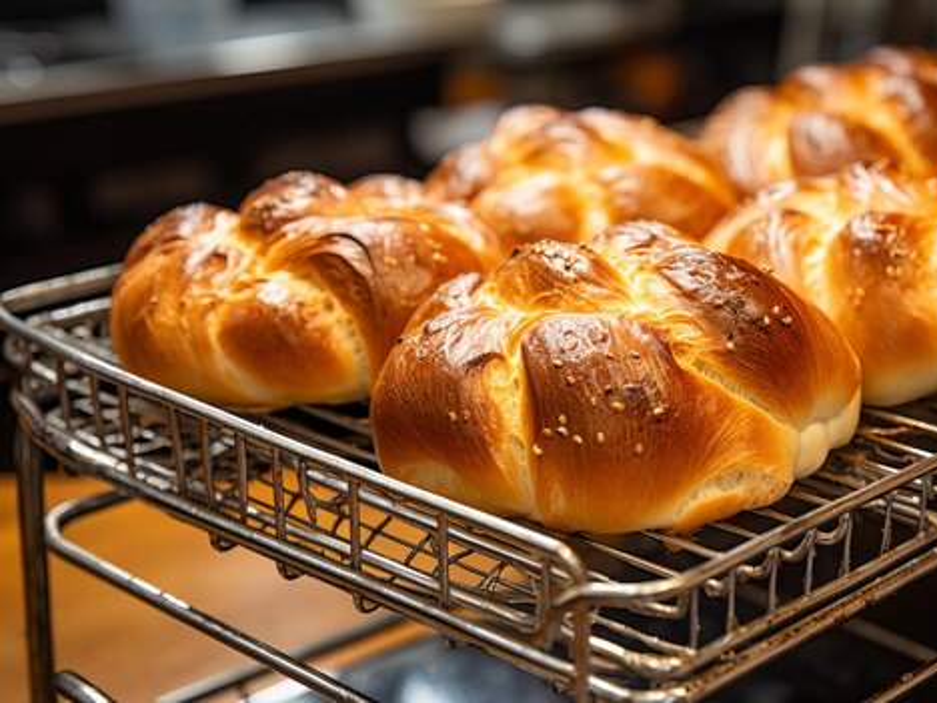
Whats the length of the freshly baked bread roll at (615, 387)
Reply in plain English. -> Physically, the freshly baked bread roll at (615, 387) is about 12.0 cm in length.
What is the depth value of the freshly baked bread roll at (615, 387)? Reply in plain English. -> The freshly baked bread roll at (615, 387) is at a depth of 56.2 cm.
